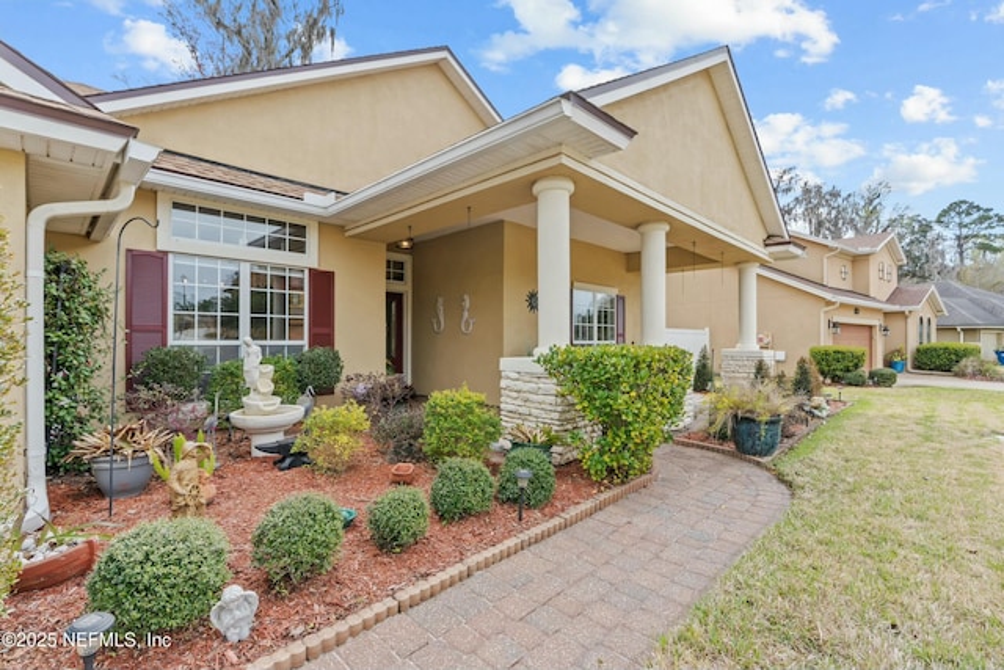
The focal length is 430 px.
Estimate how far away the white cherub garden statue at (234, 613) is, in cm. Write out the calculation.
Opposite edges: (250, 590), (229, 642)
Physical size ≈ 28.2 cm
Size in pixels = sqrt((250 - 229)^2 + (642 - 590)^2) = 56 px
Distance from the camera = focal length * physical size / size in pixels = 430 * 28.2 / 56 = 216.5 cm
